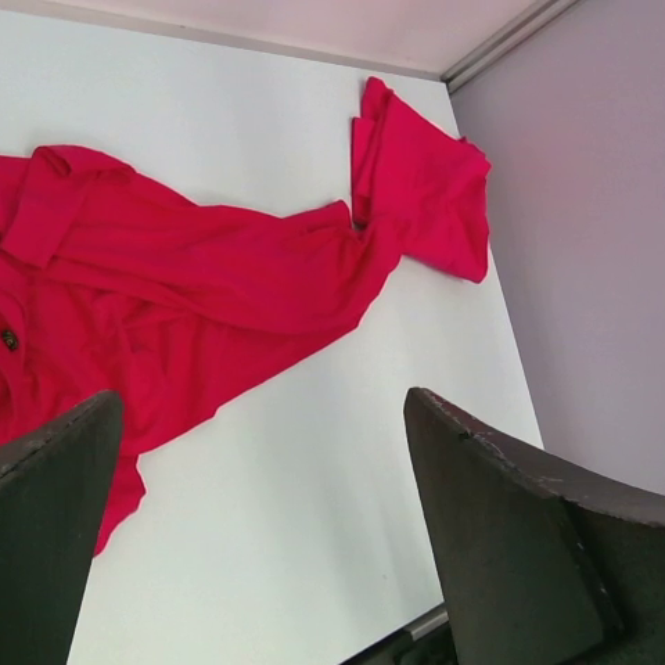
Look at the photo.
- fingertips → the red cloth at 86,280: 38.3 cm.
